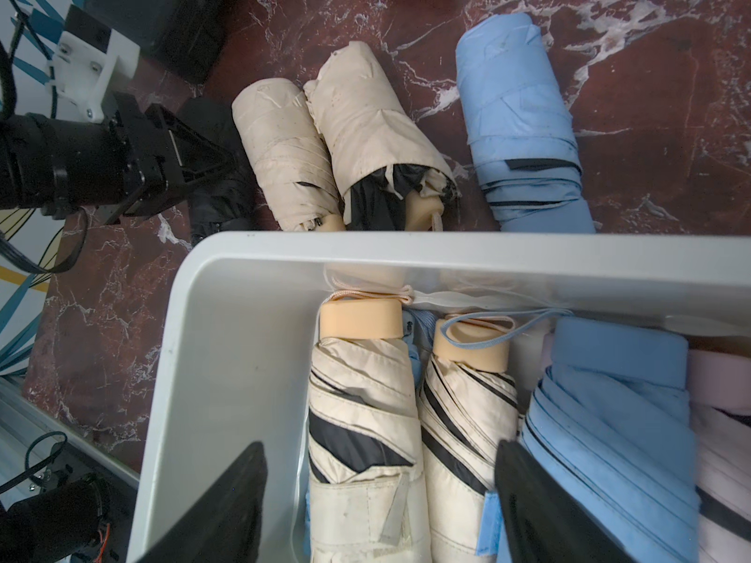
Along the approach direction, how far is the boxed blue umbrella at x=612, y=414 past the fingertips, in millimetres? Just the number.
39
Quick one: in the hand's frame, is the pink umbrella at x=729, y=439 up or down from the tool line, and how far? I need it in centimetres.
down 3.2
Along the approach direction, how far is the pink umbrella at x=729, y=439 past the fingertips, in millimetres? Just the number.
32
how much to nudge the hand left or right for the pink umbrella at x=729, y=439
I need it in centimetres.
right 15.1
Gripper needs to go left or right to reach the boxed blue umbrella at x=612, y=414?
right
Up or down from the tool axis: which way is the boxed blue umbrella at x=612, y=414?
down
